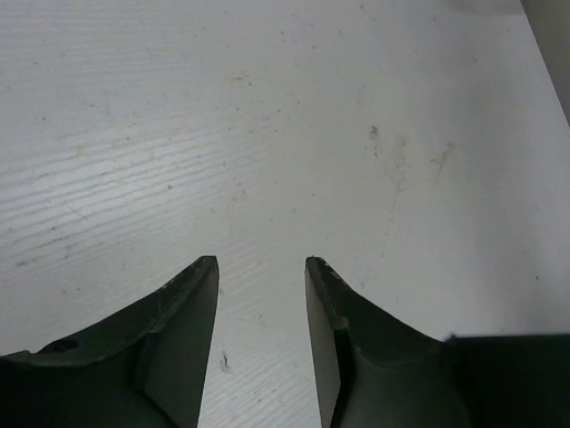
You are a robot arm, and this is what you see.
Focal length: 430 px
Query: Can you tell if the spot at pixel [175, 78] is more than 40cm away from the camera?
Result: No.
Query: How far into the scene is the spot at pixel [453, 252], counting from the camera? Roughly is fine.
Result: The image puts the spot at pixel [453, 252] at a depth of 35cm.
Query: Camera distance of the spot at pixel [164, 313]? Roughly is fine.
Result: In this image, the depth of the spot at pixel [164, 313] is roughly 9cm.
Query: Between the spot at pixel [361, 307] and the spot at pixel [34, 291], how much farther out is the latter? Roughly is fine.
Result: Along the viewing axis, the spot at pixel [34, 291] lies beyond the spot at pixel [361, 307] by 8cm.
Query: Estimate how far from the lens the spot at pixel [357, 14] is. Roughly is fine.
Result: The estimated depth of the spot at pixel [357, 14] from the camera is 34cm.
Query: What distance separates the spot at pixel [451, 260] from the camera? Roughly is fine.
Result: By my estimate, the spot at pixel [451, 260] is 35cm from the camera.
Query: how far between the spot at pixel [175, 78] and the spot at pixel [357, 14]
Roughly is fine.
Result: The spot at pixel [175, 78] and the spot at pixel [357, 14] sit about 18cm from each other.
